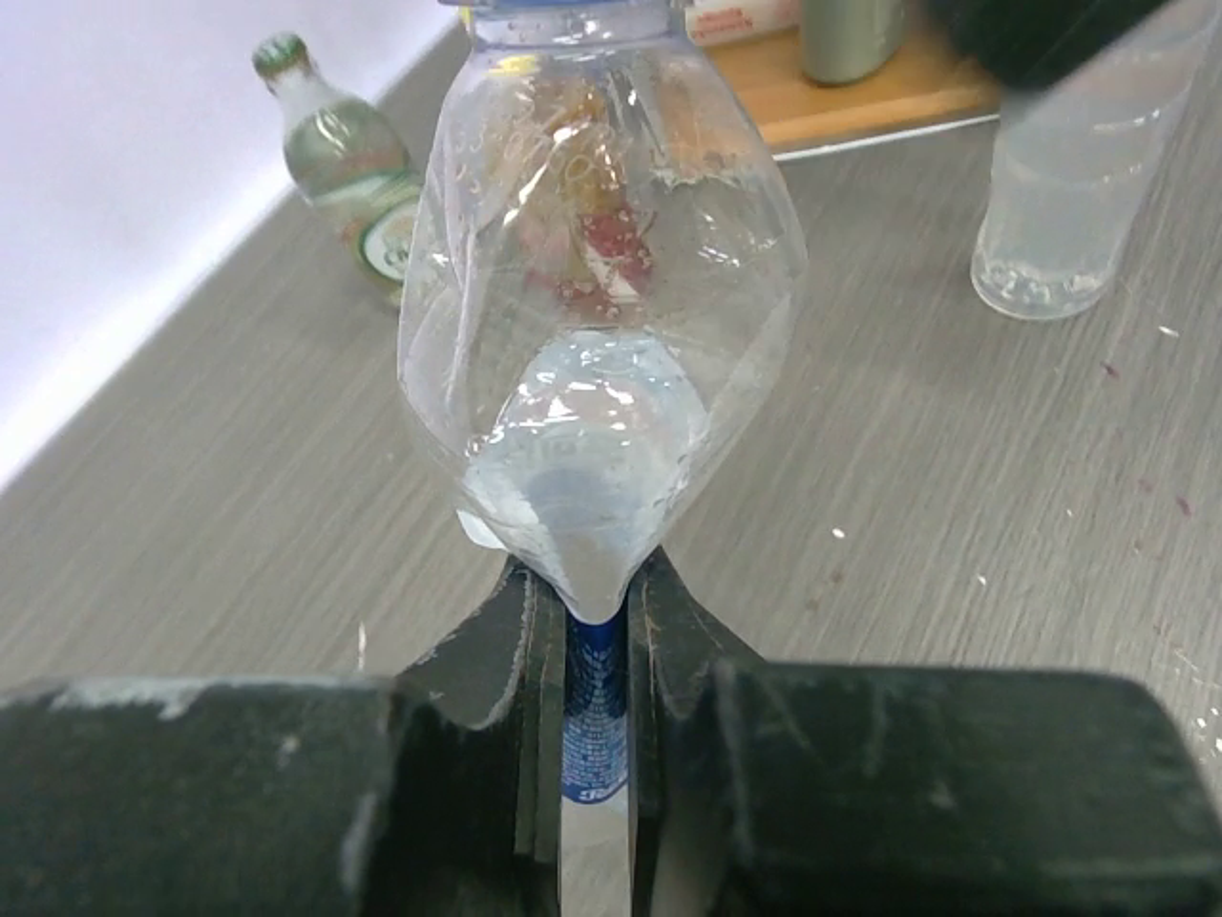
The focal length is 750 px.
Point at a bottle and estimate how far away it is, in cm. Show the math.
Pixel: (354, 172)
Endpoints: (303, 196), (391, 126)
Size in pixels = sqrt((391 - 303)^2 + (196 - 126)^2) = 112 px
True size: about 6.2 cm
Distance = focal length * true size / size in pixels = 750 * 6.2 / 112 = 41.5 cm
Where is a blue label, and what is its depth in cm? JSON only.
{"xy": [596, 654], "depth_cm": 11.5}
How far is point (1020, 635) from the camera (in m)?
0.30
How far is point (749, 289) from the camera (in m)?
0.10
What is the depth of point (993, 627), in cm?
30.5
